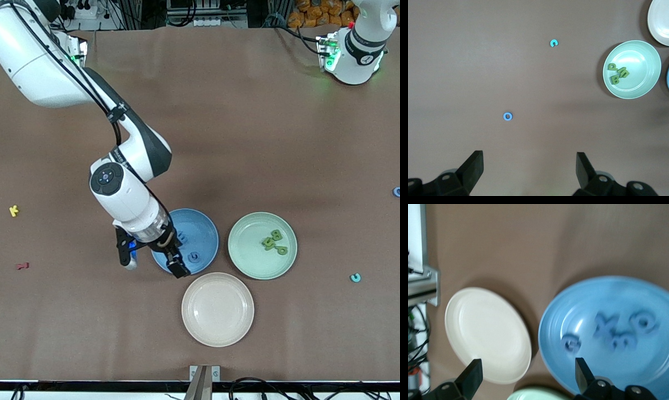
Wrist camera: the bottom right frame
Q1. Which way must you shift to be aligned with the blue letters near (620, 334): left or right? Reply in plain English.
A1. Horizontally, the blue letters near (620, 334) is offset from the gripper to the right.

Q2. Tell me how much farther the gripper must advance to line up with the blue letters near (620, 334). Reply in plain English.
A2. In the gripper's forward direction, the gap from the tips to the blue letters near (620, 334) measures 5.6cm.

